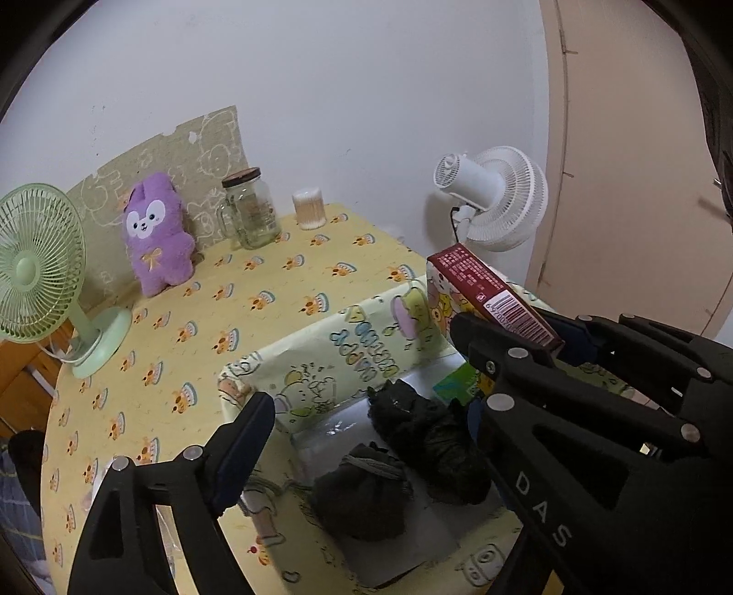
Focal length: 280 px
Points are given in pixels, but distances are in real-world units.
(1) Report the point-to-point distance between pixel (x=172, y=230) and pixel (x=534, y=147).
Solution: Approximately 1153 mm.
(2) Q: distance between pixel (x=186, y=145) and pixel (x=165, y=414)?
Solution: Approximately 481 mm.
(3) Along the viewing direction, how far away is pixel (x=165, y=414)?
Solution: Approximately 233 mm.
(4) Find the real distance, not the image one, between pixel (x=165, y=239) and pixel (x=607, y=254).
Solution: Approximately 1282 mm.
(5) Is pixel (x=607, y=254) at less than 400 mm from the camera?
Solution: Nope.
(6) Which of pixel (x=534, y=147) and pixel (x=511, y=268) is at the front, depth-wise?
Solution: Pixel (x=534, y=147).
(7) what is distance of pixel (x=186, y=145) to the camera
Solution: Approximately 380 mm.
(8) So how far away from us is pixel (x=165, y=239) in this picture?
Solution: Approximately 384 mm.
